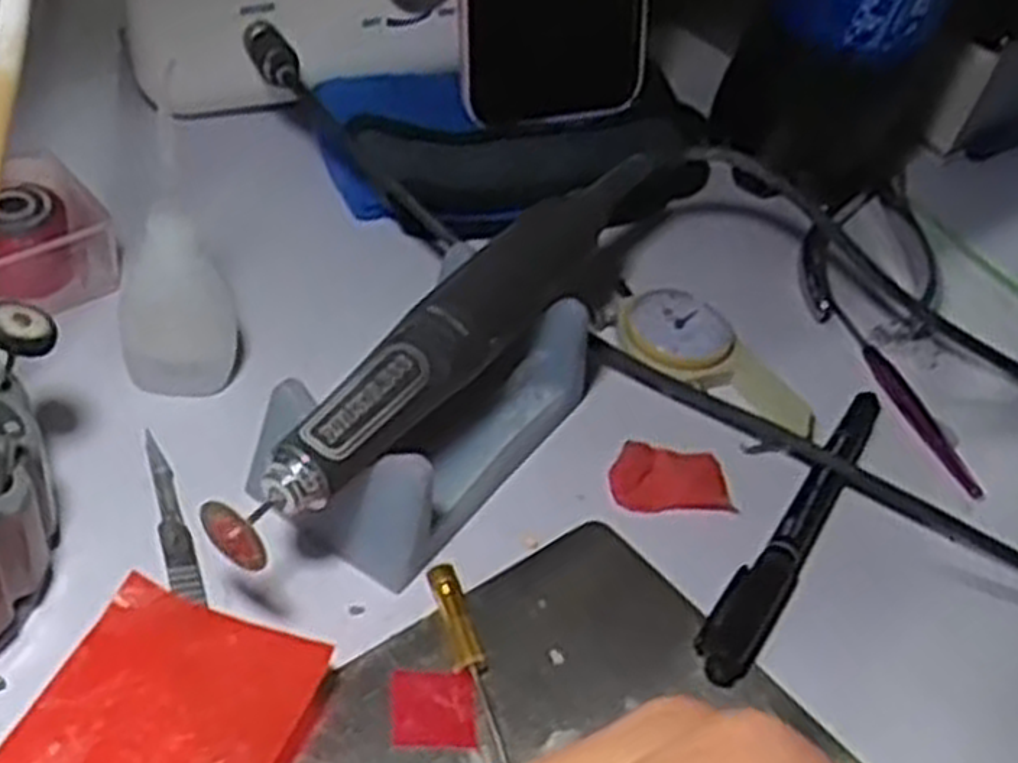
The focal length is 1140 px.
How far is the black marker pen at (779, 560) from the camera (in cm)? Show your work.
Edge pixels: (871, 392), (708, 678)
Physical size parallel to the image plane ≈ 10.2 cm
Size in the image = √((871 − 708)² + (678 − 392)²) = 329 px
Depth = focal length × physical size / size in the image = 1140 × 10.2 / 329 = 35.3 cm
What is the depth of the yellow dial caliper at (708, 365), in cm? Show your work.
Edge pixels: (595, 316), (815, 426)
Physical size parallel to the image plane ≈ 8.4 cm
Size in the image = √((815 − 595)² + (426 − 316)²) = 246 px
Depth = focal length × physical size / size in the image = 1140 × 8.4 / 246 = 38.9 cm
